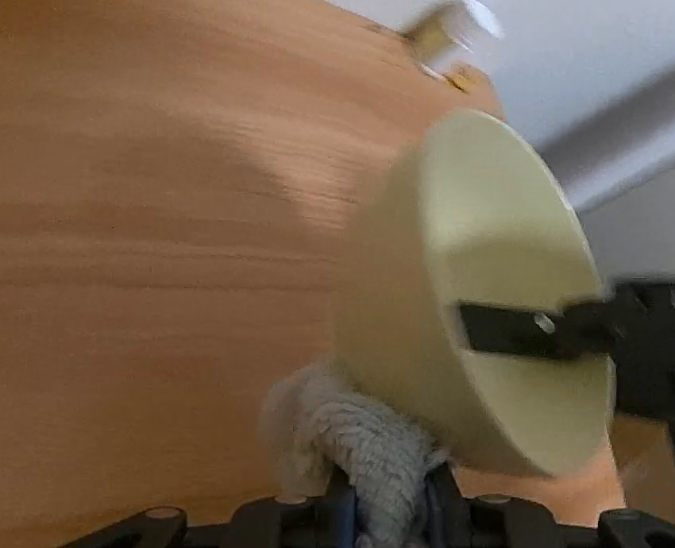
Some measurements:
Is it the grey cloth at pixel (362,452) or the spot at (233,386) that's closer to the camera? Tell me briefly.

It looks like the grey cloth at pixel (362,452) is nearer.

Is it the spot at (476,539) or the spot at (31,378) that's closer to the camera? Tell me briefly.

It looks like the spot at (476,539) is nearer.

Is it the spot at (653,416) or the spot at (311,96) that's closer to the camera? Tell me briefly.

It looks like the spot at (653,416) is nearer.

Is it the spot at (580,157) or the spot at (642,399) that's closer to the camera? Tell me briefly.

It looks like the spot at (642,399) is nearer.

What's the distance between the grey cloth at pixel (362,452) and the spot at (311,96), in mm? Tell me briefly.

I'd say 302mm.

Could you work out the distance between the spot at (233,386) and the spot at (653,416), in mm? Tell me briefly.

roughly 179mm

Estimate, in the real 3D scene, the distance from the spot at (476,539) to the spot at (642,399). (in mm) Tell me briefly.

approx 120mm

